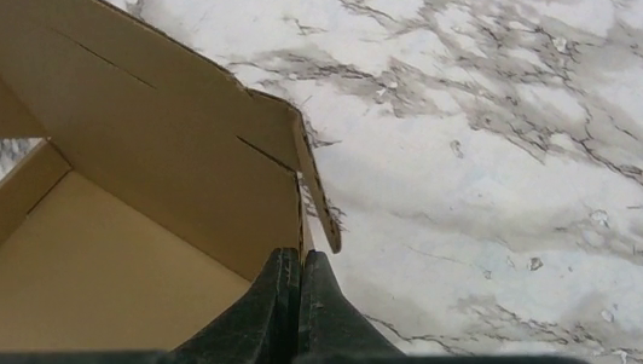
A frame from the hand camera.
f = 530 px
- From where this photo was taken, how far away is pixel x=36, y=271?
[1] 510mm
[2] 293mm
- 2
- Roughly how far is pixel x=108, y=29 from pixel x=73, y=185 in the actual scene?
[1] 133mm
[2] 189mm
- 2
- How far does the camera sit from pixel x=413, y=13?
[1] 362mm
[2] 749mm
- 1
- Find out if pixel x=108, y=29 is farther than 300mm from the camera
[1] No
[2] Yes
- 1
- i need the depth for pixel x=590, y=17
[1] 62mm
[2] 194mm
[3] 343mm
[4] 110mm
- 3
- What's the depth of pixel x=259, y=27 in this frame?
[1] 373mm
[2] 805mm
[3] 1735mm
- 1
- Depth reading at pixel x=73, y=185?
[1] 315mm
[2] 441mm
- 1
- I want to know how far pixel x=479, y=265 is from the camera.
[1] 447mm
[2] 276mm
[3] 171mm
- 2
